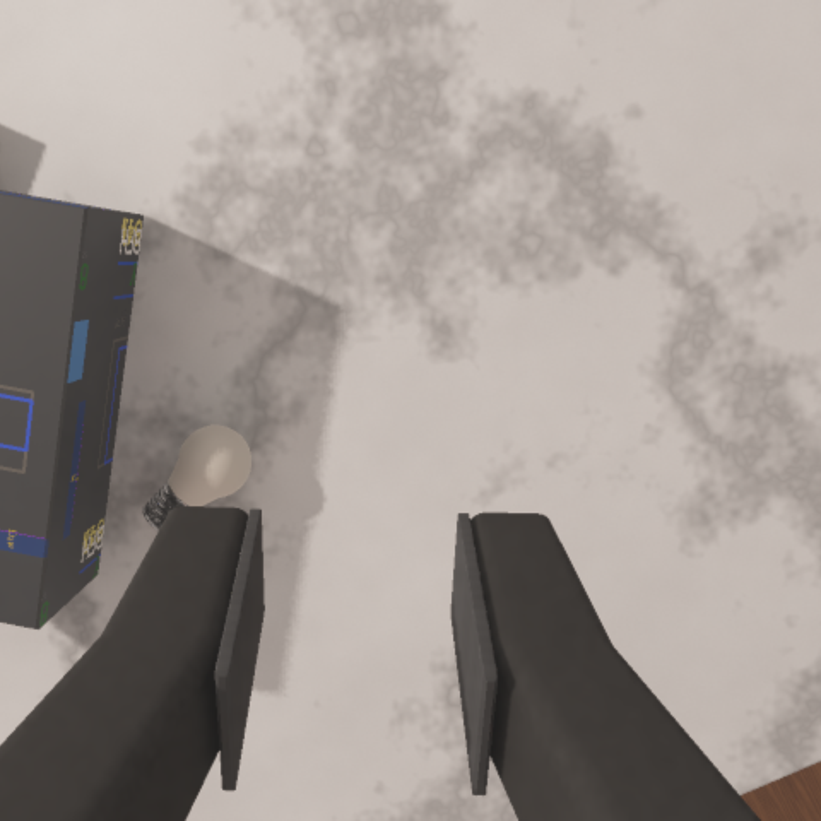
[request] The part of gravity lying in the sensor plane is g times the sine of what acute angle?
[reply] 9°
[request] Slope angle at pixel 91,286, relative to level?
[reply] 90°
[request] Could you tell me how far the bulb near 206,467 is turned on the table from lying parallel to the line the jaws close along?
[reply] 47°
